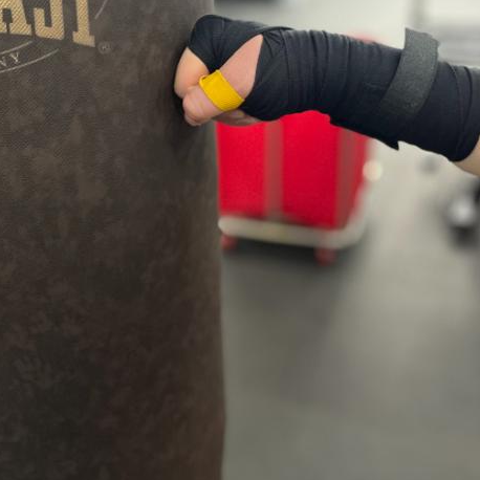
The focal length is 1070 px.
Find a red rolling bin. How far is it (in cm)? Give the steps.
Pixel: (292, 183)
Edge pixels: (219, 172), (364, 195)
Span in pixels = √((364 - 219)² + (195 - 172)²) = 147 px
Physical span ≈ 53.0 cm
Depth = focal length · physical span / span in pixels = 1070 · 53.0 / 147 = 385.8 cm
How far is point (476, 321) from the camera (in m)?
3.450
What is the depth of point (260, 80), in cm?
152.9
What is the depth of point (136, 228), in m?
1.534
